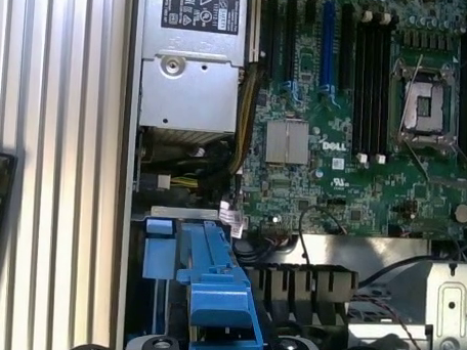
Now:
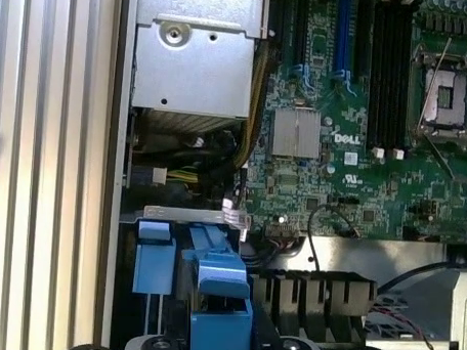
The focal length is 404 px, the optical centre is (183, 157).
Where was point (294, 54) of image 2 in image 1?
[284, 71]
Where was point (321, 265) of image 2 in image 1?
[311, 260]
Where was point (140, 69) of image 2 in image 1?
[145, 95]
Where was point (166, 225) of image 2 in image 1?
[169, 222]
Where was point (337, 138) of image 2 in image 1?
[325, 146]
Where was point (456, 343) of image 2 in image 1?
[431, 326]
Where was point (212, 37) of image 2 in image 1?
[203, 67]
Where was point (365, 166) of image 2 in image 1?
[351, 170]
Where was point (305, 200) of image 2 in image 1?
[297, 201]
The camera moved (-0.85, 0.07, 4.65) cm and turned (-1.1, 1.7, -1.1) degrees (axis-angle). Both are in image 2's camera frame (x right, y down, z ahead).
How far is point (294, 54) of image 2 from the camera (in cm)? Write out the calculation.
Match in image 1: (284, 71)
Lens distortion: small
Corrected for the turn = (284, 71) rotated by (1.1, -1.7, 1.1) degrees = (273, 65)
Parallax in x = 273 − 294 = -21 px
Pixels from centre = 273 − 183 = 90 px
Depth = (focal length × move right − pixels from centre × move ahead) / parallax = (404 × (-0.85) − 90 × 4.65) / (-21) = (-343.4 − 418.5) / (-21) = -761.9 / (-21) = 36.3 cm
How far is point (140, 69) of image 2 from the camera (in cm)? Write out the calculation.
Match in image 1: (145, 95)
Lens distortion: small
Corrected for the turn = (145, 95) rotated by (1.1, -1.7, 1.1) degrees = (134, 86)
Parallax in y = 86 − 69 = 17 px
Pixels from centre = 86 − 157 = -71 px
Depth = (focal length × move down − pixels from centre × move ahead) / parallax = (404 × 0.07 − (-71) × 4.65) / 17 = (28.28 − (-330.15)) / 17 = 358.43 / 17 = 21.1 cm
